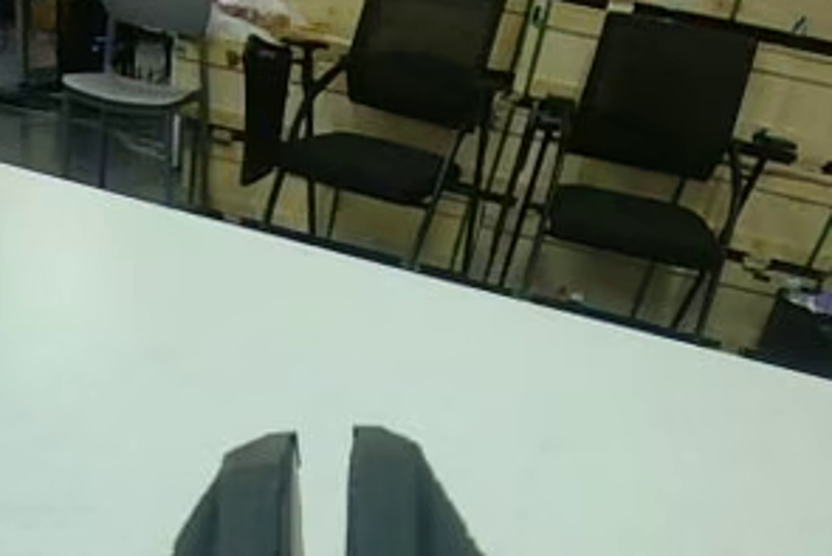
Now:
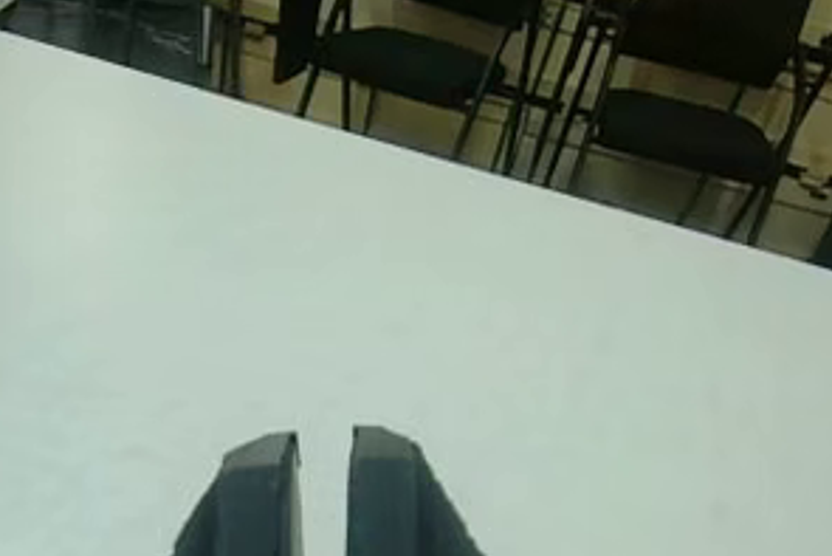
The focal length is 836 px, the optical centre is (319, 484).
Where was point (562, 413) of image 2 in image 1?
[520, 509]
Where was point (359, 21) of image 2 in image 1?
[321, 127]
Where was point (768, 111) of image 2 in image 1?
[708, 201]
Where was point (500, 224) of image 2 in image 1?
[457, 327]
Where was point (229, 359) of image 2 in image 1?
[203, 468]
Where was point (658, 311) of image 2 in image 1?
[608, 407]
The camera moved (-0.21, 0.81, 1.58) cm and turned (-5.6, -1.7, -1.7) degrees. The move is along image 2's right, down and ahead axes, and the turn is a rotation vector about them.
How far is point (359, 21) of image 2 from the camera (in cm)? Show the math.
In image 1: (321, 127)
Lens distortion: small
With the camera's turn undone = (321, 127) rotated by (5.6, 1.7, 1.7) degrees = (359, 26)
Shift in y = 26 − 21 = 5 px, too small to triangulate
Estimated depth ≈ 261.8 cm
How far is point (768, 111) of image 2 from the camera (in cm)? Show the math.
In image 1: (708, 201)
Lens distortion: small
With the camera's turn undone = (708, 201) rotated by (5.6, 1.7, 1.7) degrees = (765, 114)
Shift in x = 765 − 768 = -3 px, too small to triangulate
Estimated depth ≈ 236.8 cm
